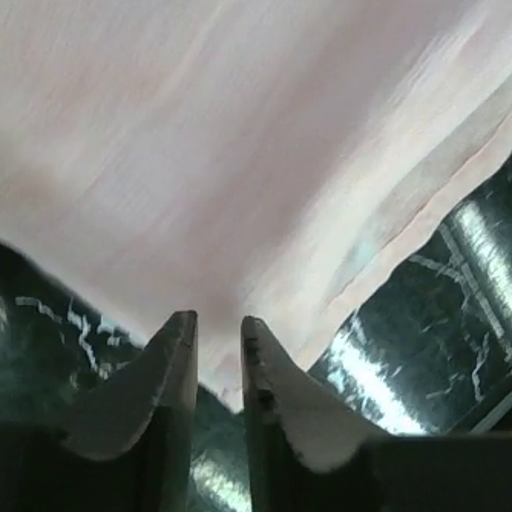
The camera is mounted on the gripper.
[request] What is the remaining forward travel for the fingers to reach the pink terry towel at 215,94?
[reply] 4.4 inches
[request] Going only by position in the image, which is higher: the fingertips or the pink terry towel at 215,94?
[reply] the pink terry towel at 215,94
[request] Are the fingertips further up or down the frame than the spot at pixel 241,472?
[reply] up
